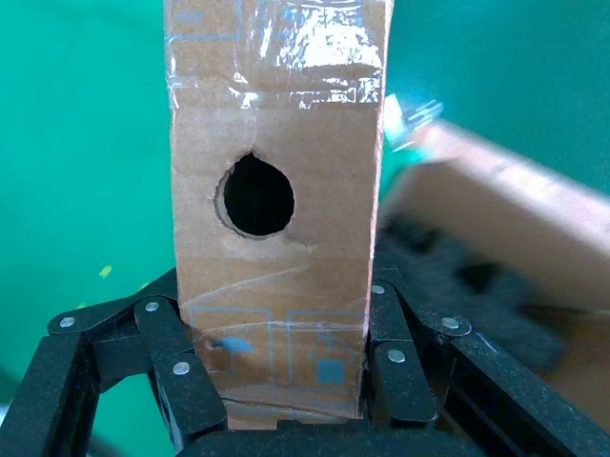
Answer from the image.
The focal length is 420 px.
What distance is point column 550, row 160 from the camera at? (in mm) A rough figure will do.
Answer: 515
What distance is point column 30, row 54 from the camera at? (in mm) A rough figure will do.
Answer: 496
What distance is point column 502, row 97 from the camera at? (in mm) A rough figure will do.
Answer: 519
